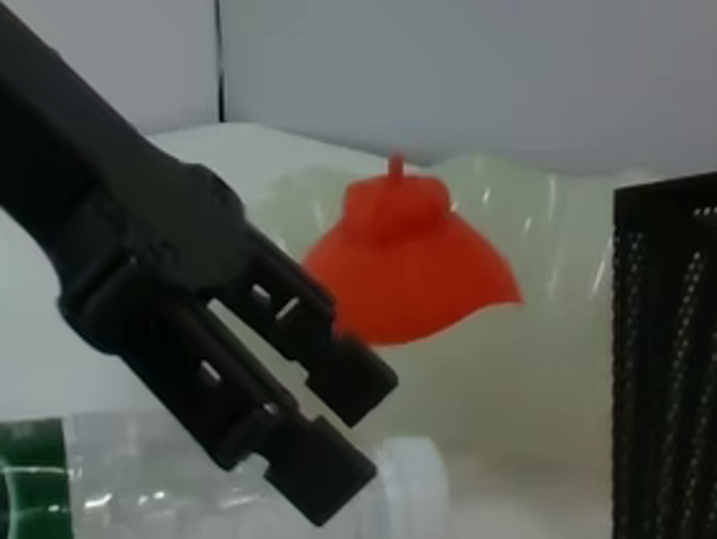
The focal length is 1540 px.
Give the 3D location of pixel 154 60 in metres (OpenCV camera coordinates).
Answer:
(-0.136, -0.140, 1.023)

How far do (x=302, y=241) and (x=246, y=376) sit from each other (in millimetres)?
290

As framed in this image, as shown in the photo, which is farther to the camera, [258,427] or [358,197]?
[358,197]

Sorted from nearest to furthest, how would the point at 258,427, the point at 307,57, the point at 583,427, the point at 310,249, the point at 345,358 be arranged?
1. the point at 258,427
2. the point at 345,358
3. the point at 583,427
4. the point at 310,249
5. the point at 307,57

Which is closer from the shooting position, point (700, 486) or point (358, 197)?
point (700, 486)

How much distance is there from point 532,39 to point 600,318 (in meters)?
0.264

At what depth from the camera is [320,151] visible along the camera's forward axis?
0.957 meters

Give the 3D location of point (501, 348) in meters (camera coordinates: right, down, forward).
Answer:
(0.043, 0.024, 0.474)

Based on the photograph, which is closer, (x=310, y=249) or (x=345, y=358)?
(x=345, y=358)

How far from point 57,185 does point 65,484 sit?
3.20 inches

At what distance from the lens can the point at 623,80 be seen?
77.2 cm

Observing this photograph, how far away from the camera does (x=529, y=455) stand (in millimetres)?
507

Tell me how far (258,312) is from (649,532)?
0.382 feet

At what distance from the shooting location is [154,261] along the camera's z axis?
32.1cm

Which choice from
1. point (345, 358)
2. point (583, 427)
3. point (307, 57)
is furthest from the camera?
point (307, 57)

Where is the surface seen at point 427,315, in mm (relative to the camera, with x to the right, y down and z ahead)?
(22, 15, 513)

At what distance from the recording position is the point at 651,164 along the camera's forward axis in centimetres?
77.0

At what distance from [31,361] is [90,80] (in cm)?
43.1

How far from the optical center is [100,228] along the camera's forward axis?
0.324m

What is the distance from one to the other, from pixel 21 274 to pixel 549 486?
32.7cm

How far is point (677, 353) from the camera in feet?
1.245

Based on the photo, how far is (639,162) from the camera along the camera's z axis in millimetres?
776

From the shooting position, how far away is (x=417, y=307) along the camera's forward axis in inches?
20.25
